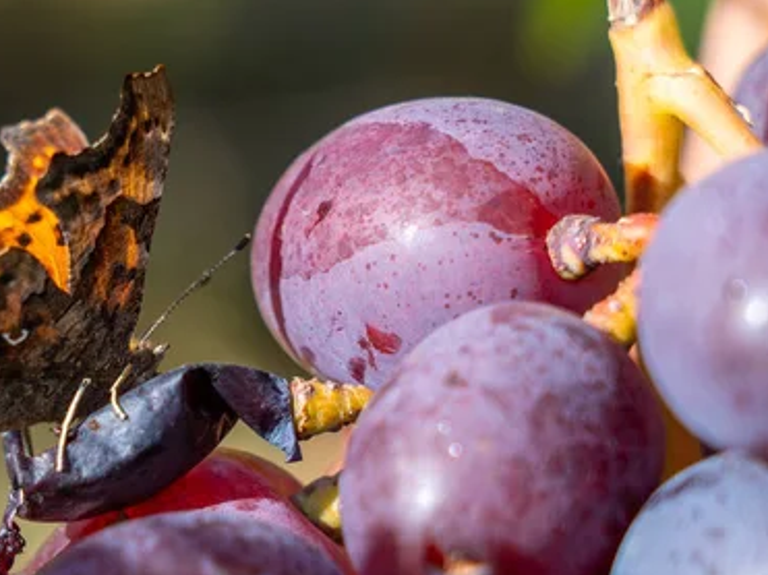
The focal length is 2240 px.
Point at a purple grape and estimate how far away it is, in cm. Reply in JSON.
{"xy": [419, 228], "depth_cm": 15.3}
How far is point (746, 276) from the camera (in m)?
0.120
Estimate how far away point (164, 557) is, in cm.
12.9
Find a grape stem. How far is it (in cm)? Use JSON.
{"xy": [597, 243], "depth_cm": 14.1}
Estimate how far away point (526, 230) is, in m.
0.152
